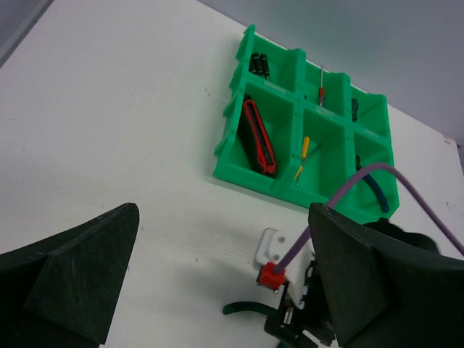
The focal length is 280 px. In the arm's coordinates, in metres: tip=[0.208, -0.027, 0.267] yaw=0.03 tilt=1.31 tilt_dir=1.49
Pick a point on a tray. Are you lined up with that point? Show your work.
Tray: at (239, 170)
Spot straight below the gripper: (151, 264)
Offset right in the picture ~ 0.115 m
Offset up in the picture ~ 0.145 m
Picture right, in the arm's axes = (cos(yaw), sin(yaw)) = (cos(0.03), sin(0.03)) = (1.000, 0.030)
Picture up, in the arm's axes = (-sin(yaw), cos(yaw)) = (-0.030, 1.000)
Move = offset right * picture right + offset up * picture up = 0.115 * (1.000, 0.030) + 0.145 * (-0.030, 1.000) = (0.111, 0.148) m
Goal = tip + move = (0.208, -0.027) + (0.111, 0.148) = (0.319, 0.121) m
Length of the move = sqrt(0.111**2 + 0.148**2) = 0.185 m
Lined up (within 0.02 m)? 0.185 >= 0.02, so no
